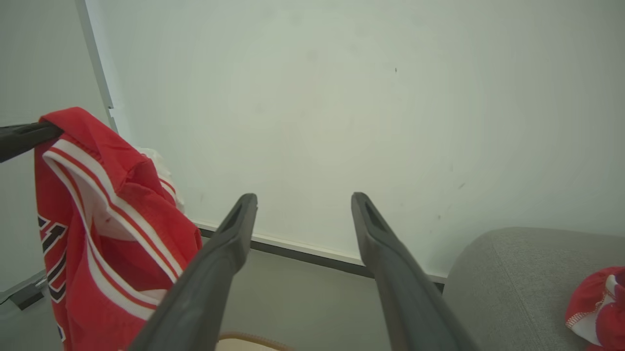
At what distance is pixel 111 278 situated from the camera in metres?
0.19

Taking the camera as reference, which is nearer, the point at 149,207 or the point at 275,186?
the point at 149,207

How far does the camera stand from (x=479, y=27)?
420 mm

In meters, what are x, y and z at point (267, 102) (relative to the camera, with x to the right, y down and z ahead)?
(-0.122, -0.244, 0.636)

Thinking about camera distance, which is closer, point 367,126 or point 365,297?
point 367,126

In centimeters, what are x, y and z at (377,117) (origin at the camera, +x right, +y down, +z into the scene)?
(14.8, -17.6, 55.1)

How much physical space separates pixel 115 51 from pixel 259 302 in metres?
0.93

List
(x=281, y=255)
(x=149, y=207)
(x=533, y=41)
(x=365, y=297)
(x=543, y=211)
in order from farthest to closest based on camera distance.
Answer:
(x=281, y=255) → (x=365, y=297) → (x=543, y=211) → (x=533, y=41) → (x=149, y=207)

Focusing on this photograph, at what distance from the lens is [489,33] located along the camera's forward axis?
418mm

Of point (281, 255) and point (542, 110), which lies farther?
point (281, 255)

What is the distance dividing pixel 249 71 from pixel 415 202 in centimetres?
54.4

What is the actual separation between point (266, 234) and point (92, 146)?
0.68 m

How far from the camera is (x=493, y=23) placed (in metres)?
0.41

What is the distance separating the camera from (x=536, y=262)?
0.34 metres

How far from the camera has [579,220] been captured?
0.48m

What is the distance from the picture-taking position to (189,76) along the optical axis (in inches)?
27.18

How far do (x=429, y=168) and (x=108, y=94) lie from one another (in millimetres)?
1022

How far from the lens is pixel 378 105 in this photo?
0.54 metres

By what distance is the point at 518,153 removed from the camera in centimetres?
47.7

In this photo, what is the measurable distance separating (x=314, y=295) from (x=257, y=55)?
2.203ft

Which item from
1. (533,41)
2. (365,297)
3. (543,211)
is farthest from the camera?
(365,297)

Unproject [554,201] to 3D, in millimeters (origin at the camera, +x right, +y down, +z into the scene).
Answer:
(512, 17, 485)

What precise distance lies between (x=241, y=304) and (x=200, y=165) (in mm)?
474
